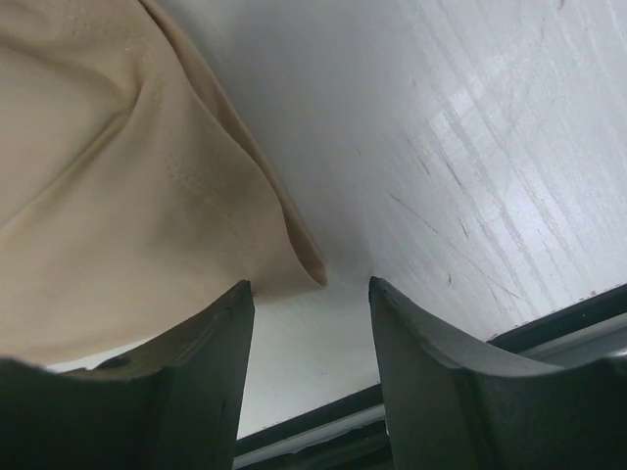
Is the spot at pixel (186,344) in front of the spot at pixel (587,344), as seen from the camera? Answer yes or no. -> Yes.
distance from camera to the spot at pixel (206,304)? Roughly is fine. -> 17cm.
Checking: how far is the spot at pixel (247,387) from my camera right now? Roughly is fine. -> 20cm.
